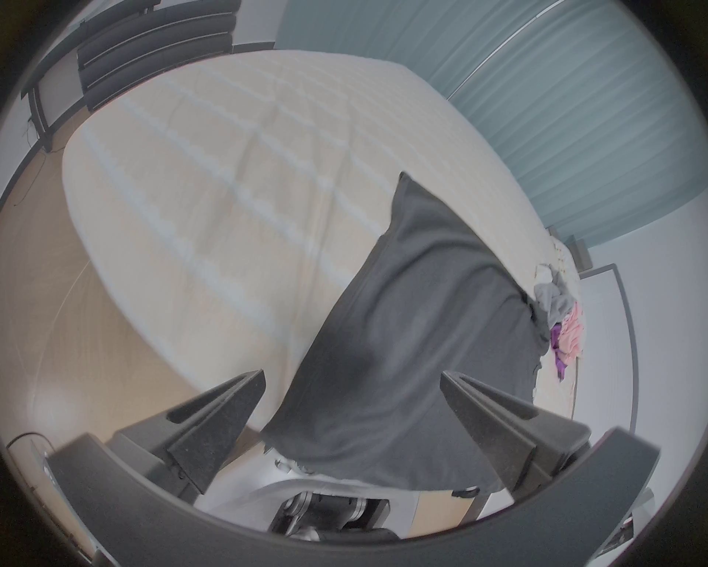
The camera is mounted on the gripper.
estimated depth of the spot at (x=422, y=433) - 17.4 centimetres.
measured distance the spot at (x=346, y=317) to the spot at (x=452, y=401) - 11.4 centimetres.
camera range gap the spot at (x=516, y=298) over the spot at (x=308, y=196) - 16.5 centimetres.
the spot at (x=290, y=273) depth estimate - 16.4 centimetres.
